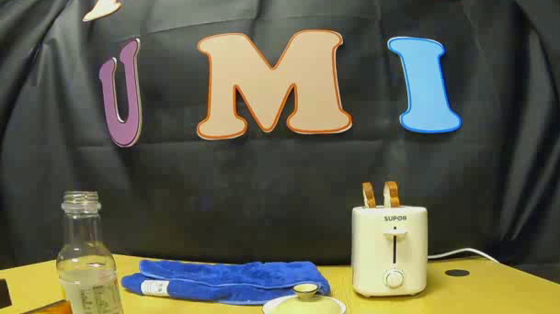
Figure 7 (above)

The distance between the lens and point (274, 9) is 30 inches.
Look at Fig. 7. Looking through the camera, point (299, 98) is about 28 inches away.
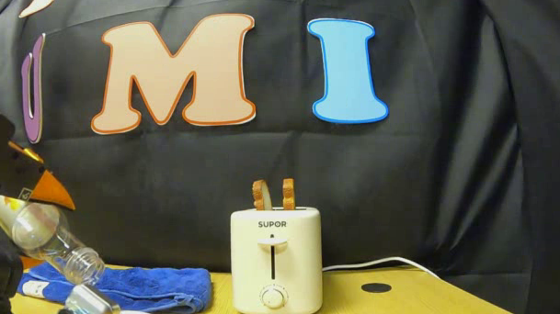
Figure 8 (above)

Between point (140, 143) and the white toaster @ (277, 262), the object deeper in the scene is point (140, 143).
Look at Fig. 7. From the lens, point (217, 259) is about 29 inches away.
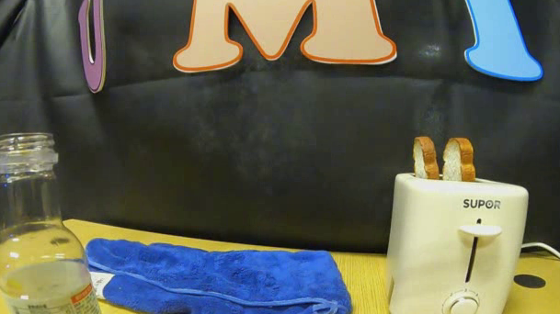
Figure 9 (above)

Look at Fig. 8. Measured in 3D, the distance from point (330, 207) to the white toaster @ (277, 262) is 11 inches.
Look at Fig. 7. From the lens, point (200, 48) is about 29 inches away.
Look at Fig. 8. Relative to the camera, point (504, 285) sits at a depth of 20 inches.
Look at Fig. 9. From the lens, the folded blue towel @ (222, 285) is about 12 inches away.
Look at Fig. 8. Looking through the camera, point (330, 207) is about 24 inches away.
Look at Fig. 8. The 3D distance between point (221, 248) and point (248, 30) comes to 23 inches.
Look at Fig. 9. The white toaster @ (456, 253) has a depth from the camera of 9 inches.
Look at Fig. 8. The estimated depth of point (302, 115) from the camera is 25 inches.
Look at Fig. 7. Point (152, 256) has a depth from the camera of 29 inches.
